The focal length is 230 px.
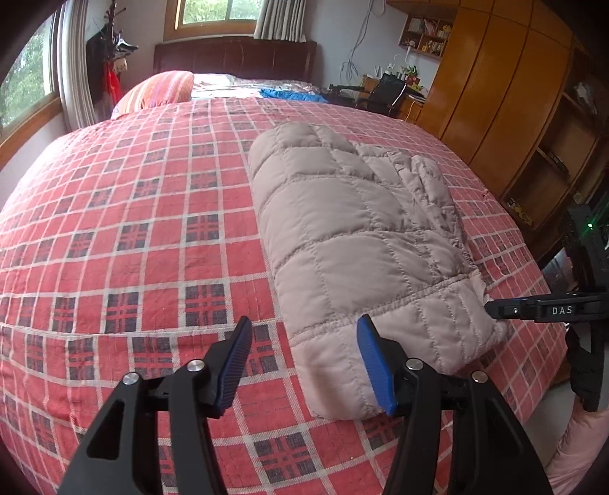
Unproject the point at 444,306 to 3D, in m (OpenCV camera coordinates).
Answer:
(0.100, 0.033, 0.144)

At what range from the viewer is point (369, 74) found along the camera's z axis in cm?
213.7

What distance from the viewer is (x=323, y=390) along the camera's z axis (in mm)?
131

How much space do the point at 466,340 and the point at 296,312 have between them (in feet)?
0.42

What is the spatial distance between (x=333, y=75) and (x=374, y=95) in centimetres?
66.0

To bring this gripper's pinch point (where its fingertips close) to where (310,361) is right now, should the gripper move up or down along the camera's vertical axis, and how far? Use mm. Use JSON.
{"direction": "down", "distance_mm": 29}

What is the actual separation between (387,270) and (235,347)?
0.351 feet

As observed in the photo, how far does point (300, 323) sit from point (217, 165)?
1.016ft

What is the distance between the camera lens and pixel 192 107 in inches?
19.83

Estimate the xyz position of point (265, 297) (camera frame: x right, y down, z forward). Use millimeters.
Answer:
(-38, 38, 225)

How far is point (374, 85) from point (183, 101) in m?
2.10

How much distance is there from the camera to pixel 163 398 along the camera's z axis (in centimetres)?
6.0

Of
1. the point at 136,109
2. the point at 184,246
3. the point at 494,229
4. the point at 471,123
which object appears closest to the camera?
the point at 184,246

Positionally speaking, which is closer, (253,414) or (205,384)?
(205,384)

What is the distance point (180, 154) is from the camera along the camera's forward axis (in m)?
0.35

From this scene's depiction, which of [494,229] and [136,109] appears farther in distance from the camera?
[136,109]

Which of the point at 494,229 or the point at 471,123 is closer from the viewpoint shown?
the point at 494,229

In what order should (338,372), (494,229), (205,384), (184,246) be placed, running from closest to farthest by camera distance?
1. (205,384)
2. (338,372)
3. (184,246)
4. (494,229)

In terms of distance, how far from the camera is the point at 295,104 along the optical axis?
602mm

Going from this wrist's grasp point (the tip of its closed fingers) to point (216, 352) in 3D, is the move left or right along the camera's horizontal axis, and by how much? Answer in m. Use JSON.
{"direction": "left", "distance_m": 0.035}

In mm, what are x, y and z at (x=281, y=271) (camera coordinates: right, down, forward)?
(-16, 8, 167)

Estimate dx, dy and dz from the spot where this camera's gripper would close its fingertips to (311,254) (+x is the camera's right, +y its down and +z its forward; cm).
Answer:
(0.5, -3.8, 2.7)

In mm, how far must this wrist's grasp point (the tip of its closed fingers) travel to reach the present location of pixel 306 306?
17

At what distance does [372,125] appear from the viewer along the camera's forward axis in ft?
2.00

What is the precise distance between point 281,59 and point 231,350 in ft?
9.18

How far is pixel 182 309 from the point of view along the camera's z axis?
0.656 feet

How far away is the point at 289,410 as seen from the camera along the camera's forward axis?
169 millimetres
